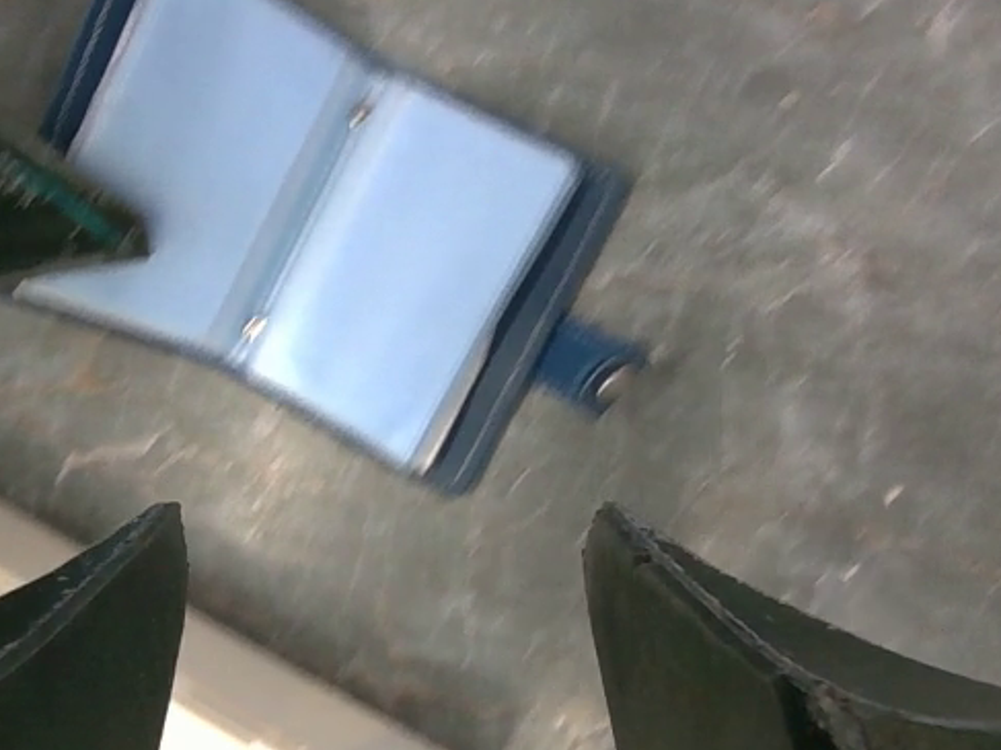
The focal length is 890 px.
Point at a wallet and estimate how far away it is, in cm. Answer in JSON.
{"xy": [377, 227], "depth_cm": 25.5}
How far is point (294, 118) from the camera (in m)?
0.245
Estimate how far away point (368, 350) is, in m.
0.259
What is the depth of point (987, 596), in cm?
23.2
